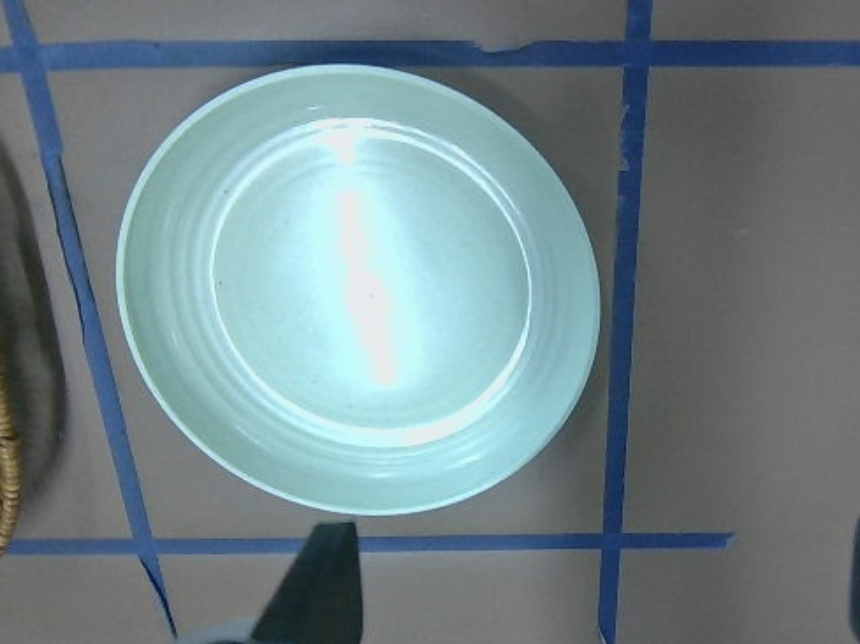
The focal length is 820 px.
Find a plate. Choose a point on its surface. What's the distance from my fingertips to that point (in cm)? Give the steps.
Where the fingertips would meet: at (604, 541), depth: about 15.9 cm
Plate: at (357, 273), depth: about 35.2 cm
Ahead = object depth - fingertip depth = 35.2 - 15.9 = 19.3 cm
Right of the fingertips: about -9.2 cm
Down from the fingertips: about -6.8 cm
Total distance = sqrt(ahead^2 + right^2 + down^2) = sqrt(19.3^2 + (-9.2)^2 + (-6.8)^2) = 22.4 cm
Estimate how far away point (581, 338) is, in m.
0.35
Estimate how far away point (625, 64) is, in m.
0.32
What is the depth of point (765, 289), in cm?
36.5
